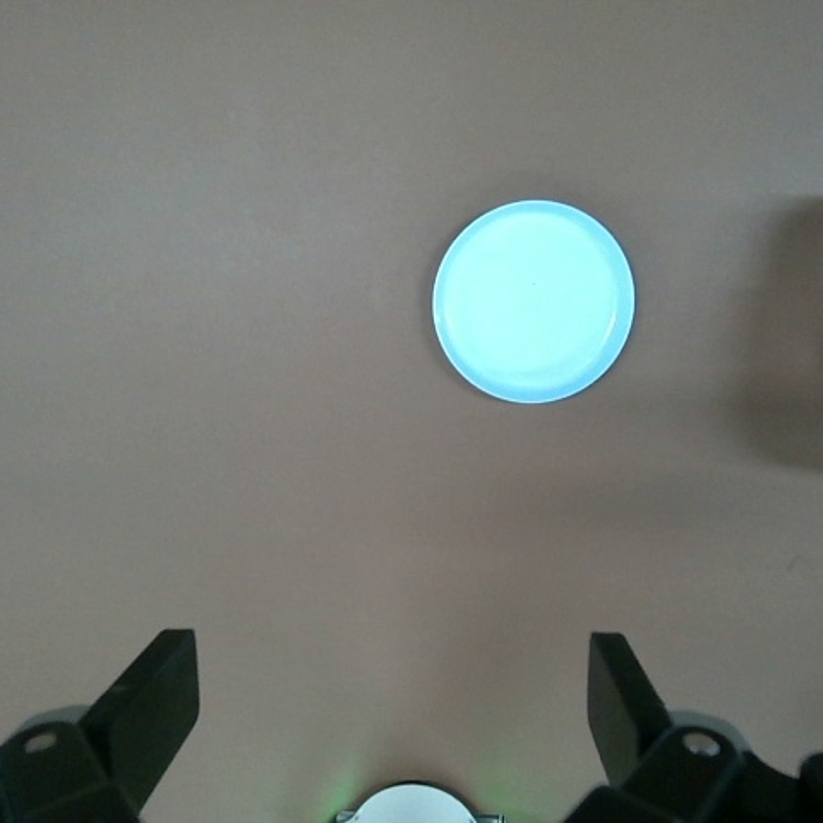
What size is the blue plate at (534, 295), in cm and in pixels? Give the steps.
Actual span ≈ 18.5 cm
Edge pixels: (534, 201), (534, 402)
Span in pixels = 402 - 201 = 201 px
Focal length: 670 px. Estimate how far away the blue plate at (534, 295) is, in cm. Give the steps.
Depth = focal length · actual span / span in pixels = 670 · 18.5 / 201 = 61.7 cm
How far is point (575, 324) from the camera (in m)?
0.627
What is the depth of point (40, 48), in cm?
60.8
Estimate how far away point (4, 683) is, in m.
0.726
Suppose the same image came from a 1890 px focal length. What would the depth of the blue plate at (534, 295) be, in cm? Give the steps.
Depth = focal length · actual span / span in pixels = 1890 · 18.5 / 201 = 174.0 cm
